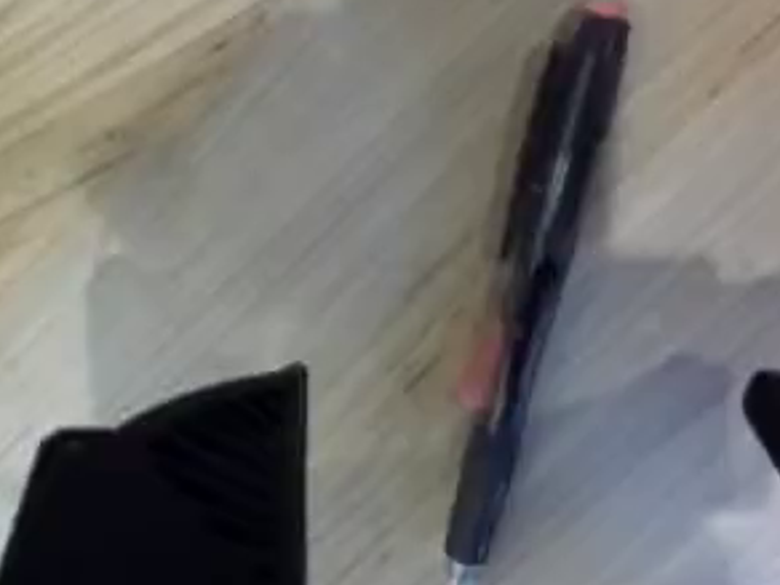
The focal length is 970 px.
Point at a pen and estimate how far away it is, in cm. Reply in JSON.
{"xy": [589, 52], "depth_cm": 19.6}
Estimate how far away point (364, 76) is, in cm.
20.6
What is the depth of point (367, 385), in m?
0.228
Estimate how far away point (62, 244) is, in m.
0.217
